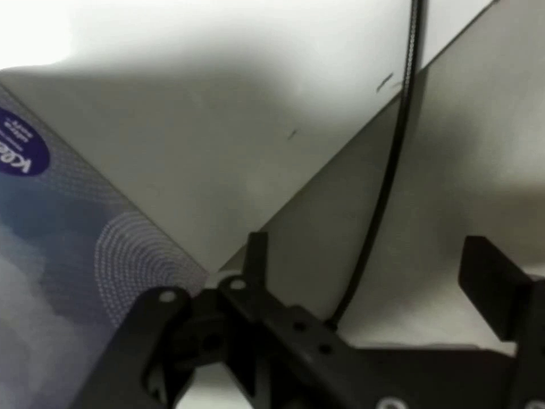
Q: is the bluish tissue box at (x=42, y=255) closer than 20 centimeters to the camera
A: yes
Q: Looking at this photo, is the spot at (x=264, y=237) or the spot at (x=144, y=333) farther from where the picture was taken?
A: That's the spot at (x=264, y=237).
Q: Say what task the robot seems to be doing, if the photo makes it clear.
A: The task isn't clear, since the gripper is open with nothing visibly held in it.
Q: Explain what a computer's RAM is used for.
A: RAM temporarily holds the data and programs that a computer is actively using.
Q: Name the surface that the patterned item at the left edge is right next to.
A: a plain white or pale grey surface
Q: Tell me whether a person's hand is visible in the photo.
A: No, there is no person's hand in view.
